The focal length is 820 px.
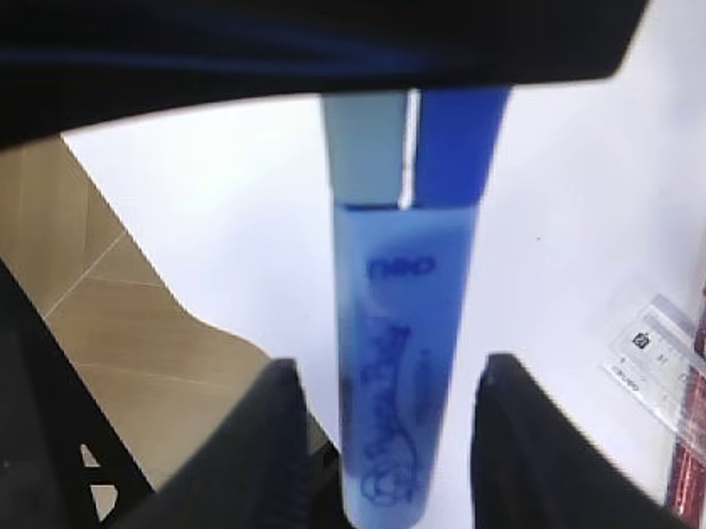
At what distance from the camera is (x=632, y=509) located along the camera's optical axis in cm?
7.9

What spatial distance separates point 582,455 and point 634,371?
9.61 inches

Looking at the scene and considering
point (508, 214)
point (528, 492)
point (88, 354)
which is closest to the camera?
point (528, 492)

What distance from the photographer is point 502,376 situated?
4.25 inches

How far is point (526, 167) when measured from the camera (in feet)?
1.144

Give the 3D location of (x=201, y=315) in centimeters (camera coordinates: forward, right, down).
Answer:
(42.7, -7.7, 2.6)

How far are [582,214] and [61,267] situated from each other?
1284 millimetres

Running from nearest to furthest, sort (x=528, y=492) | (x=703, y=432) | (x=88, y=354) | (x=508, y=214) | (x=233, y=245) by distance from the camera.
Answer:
(x=528, y=492) → (x=703, y=432) → (x=508, y=214) → (x=233, y=245) → (x=88, y=354)

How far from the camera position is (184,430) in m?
1.345

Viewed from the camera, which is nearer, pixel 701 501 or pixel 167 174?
pixel 701 501

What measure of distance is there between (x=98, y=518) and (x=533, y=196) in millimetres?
342

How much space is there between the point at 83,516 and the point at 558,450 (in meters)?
0.460

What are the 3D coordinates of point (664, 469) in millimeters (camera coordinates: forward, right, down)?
(330, 123, 81)

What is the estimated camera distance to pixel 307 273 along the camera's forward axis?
15.69 inches

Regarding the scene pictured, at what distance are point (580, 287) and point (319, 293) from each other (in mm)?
123

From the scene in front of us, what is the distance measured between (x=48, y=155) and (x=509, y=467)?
4.950 feet

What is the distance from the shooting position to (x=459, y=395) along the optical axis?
0.367 metres

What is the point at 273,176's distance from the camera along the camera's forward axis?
1.327 ft

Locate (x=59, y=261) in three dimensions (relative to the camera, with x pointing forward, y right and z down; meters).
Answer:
(1.476, -0.509, -0.006)

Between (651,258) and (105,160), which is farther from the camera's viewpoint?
(105,160)

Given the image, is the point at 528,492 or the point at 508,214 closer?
the point at 528,492

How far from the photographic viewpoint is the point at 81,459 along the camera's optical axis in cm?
49.5

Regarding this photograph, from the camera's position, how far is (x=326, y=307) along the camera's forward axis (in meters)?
0.394
